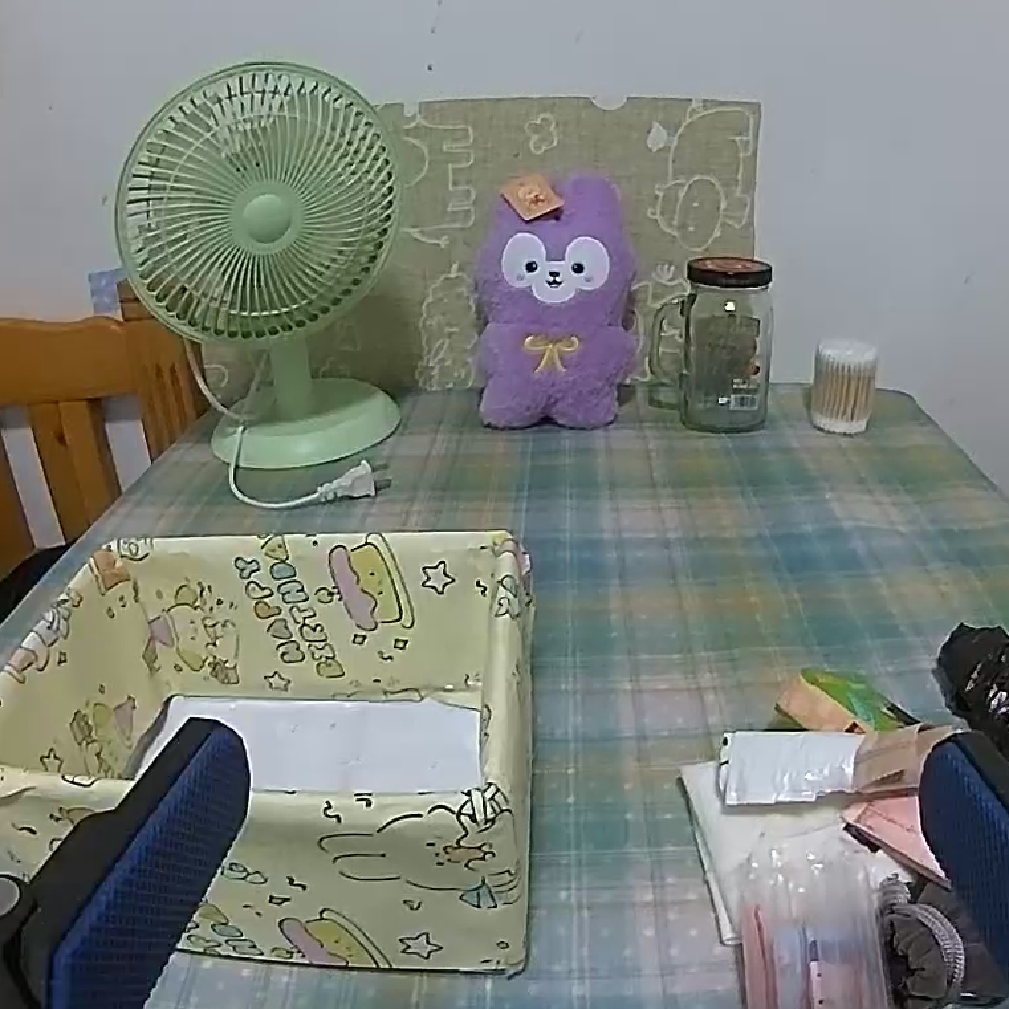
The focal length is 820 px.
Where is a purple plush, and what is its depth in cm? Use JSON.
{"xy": [553, 281], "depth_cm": 67.5}
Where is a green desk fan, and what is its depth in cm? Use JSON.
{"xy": [257, 198], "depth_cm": 51.1}
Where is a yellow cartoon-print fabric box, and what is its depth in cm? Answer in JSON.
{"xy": [332, 879], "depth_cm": 22.4}
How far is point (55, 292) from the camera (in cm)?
73.8
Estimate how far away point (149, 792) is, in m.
0.086
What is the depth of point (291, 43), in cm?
64.7
